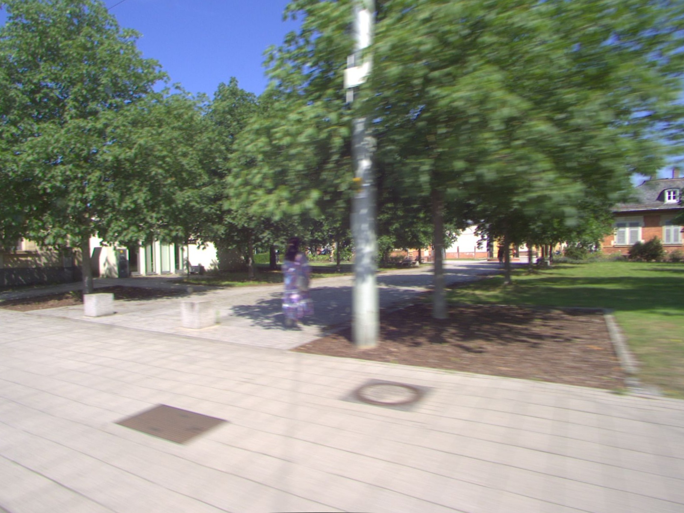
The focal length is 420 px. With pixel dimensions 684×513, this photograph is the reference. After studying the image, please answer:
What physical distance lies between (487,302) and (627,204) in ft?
132

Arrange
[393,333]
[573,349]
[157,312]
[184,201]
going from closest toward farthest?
[573,349], [393,333], [157,312], [184,201]

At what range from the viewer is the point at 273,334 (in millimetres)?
7303

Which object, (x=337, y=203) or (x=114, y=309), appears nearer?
(x=337, y=203)

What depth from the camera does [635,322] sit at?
7183 mm

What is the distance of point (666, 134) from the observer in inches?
216

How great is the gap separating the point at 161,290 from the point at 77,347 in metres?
10.1

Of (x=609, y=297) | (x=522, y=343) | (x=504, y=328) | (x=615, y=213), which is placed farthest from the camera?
(x=615, y=213)

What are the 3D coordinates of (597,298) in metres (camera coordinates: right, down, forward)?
(6.38, 1.01, 10.85)

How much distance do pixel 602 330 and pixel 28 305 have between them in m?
14.4

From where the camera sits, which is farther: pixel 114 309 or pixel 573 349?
pixel 114 309

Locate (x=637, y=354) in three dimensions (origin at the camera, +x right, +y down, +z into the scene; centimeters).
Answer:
(359, 114, 530)

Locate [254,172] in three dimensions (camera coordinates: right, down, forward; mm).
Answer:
(-1507, -1388, 7169)

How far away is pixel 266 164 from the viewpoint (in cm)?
618

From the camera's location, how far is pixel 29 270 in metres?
17.6

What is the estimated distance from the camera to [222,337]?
7.09m

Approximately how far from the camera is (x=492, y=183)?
16.7ft

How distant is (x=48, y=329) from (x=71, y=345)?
2.05 meters

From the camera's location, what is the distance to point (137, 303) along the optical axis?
11.9m

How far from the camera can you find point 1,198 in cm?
1354

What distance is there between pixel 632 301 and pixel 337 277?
7.72 meters

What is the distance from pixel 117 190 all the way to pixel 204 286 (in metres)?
6.35

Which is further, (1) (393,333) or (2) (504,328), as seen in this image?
(2) (504,328)
